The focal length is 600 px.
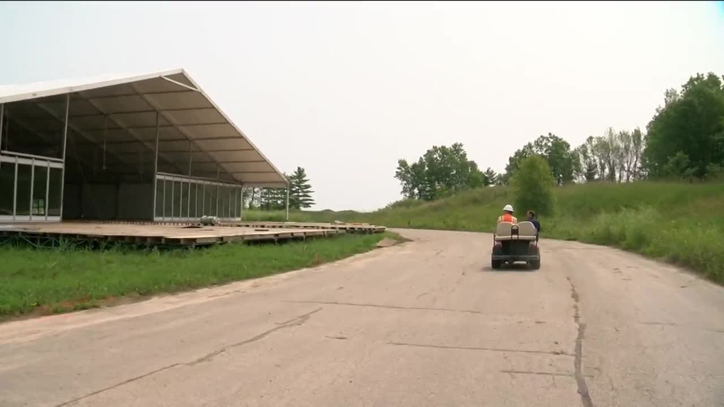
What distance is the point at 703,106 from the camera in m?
50.5

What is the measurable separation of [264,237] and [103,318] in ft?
42.7

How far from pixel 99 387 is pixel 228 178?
37.8 metres

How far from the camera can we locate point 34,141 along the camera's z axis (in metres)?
30.4

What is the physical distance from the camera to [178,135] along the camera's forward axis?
36031 mm

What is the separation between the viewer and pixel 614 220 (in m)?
35.5

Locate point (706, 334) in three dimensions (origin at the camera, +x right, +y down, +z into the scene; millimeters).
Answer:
(4821, 1834, 8375)

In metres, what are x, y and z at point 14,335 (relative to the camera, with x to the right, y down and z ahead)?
(-4.82, 1.83, 8.30)

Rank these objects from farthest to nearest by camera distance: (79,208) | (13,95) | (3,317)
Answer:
(79,208), (13,95), (3,317)

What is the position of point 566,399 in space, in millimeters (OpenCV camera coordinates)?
(1880, 1802, 5496)

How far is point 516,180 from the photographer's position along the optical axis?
175ft

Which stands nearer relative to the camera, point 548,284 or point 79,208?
point 548,284

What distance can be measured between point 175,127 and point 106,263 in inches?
818

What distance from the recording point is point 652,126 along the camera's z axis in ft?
220

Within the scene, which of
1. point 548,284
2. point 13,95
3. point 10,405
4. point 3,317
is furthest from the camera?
point 13,95

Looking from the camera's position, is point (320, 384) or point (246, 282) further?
point (246, 282)

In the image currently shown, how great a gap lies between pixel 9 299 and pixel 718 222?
26.0 metres

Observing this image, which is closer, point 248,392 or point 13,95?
point 248,392

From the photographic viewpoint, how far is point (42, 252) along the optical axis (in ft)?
55.7

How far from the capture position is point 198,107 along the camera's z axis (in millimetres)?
32062

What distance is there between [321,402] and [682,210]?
125 ft

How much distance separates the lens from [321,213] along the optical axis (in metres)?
76.2

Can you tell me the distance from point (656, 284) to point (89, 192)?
35083mm
